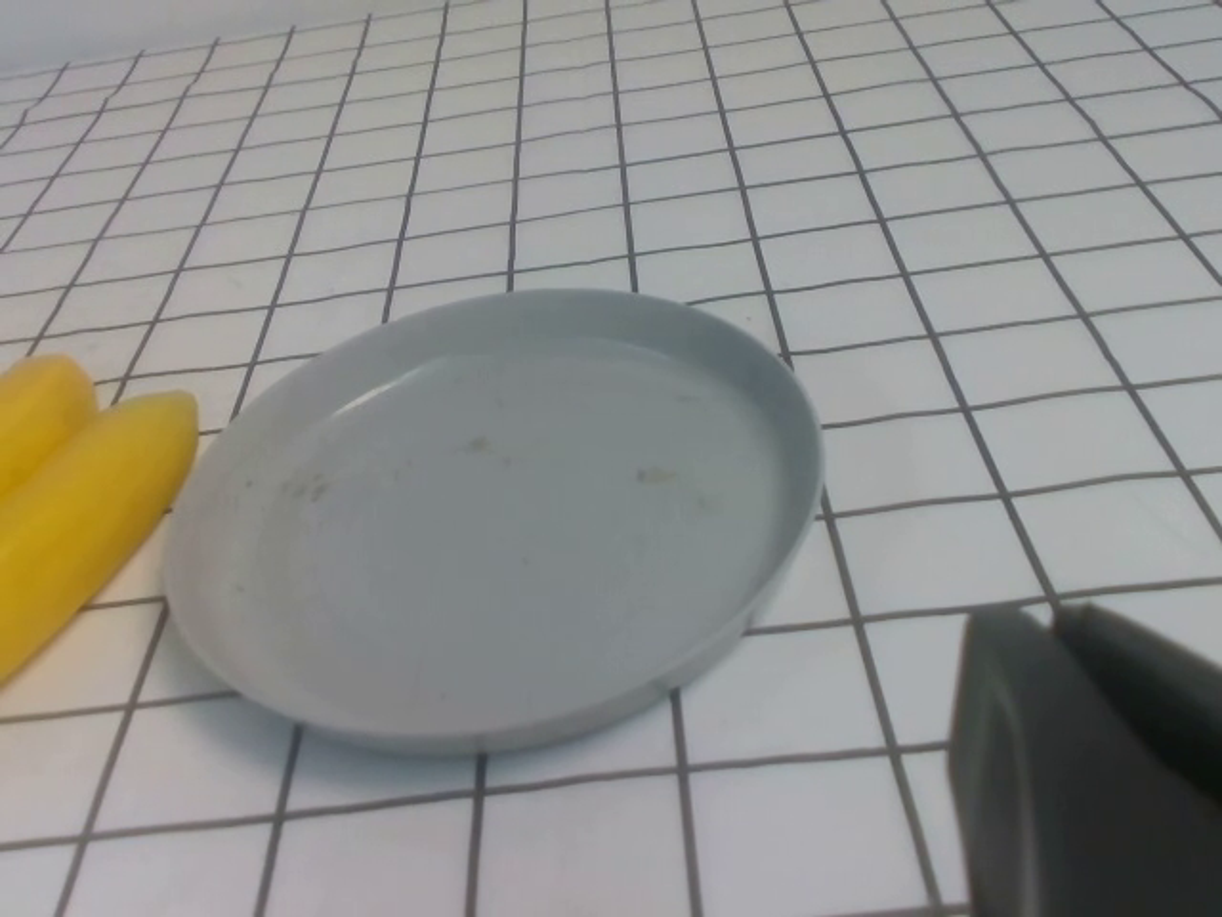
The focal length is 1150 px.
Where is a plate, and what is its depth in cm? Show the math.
Position in the image: (506, 514)
Edge pixels: (167, 578), (822, 469)
Span in pixels = √((822 − 167)² + (578 − 469)²) = 664 px
Physical span ≈ 18.9 cm
Depth = focal length × physical span ÷ span in pixels = 1150 × 18.9 ÷ 664 = 32.7 cm
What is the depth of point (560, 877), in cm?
26.1
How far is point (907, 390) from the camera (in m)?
0.380
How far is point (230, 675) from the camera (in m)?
0.308
